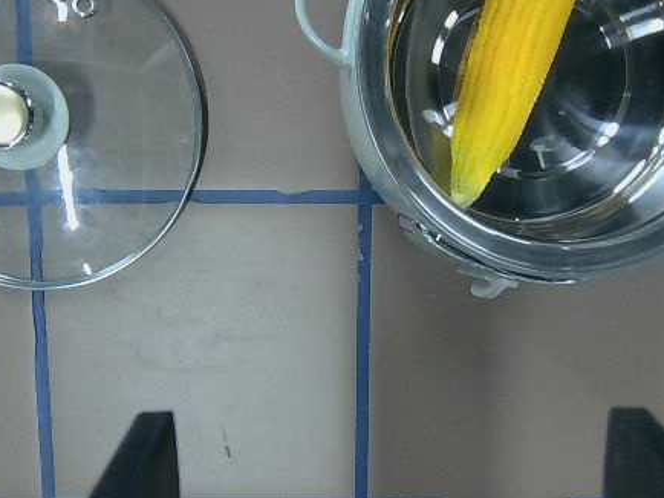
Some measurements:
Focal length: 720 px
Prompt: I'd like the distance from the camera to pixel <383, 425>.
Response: 54.1 cm.

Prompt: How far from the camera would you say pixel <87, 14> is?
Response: 49.9 cm.

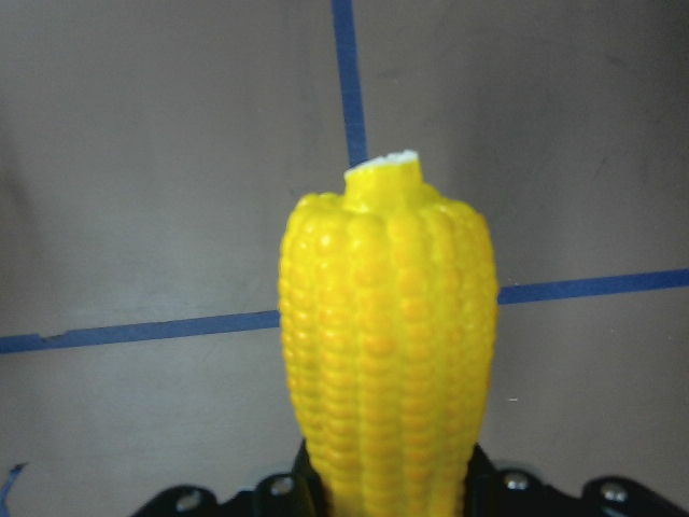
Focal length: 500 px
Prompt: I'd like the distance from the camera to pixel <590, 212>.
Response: 25.9 cm.

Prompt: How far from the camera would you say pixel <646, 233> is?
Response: 26.1 cm.

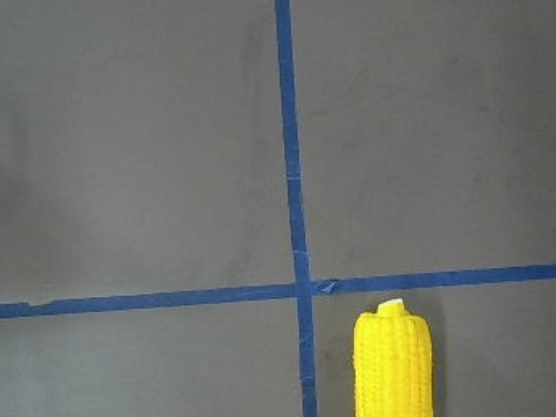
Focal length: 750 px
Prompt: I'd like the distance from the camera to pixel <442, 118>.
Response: 52.4 cm.

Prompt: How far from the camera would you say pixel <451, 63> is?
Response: 52.7 cm.

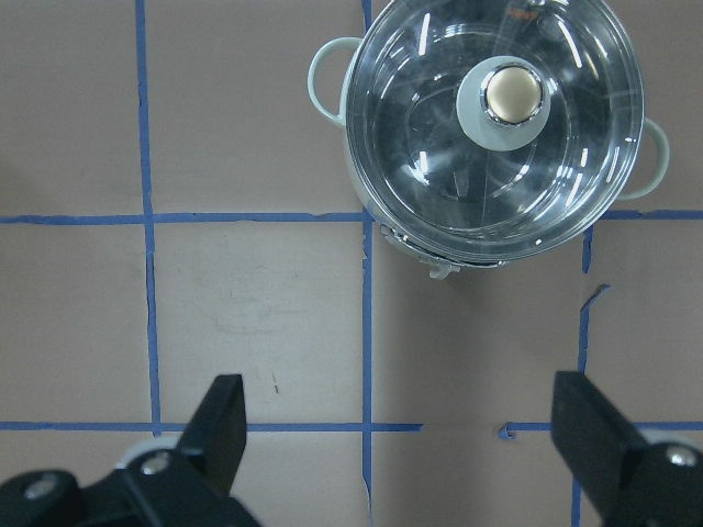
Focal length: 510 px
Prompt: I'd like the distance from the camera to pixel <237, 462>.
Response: 13.9 cm.

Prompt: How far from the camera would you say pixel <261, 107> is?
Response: 54.7 cm.

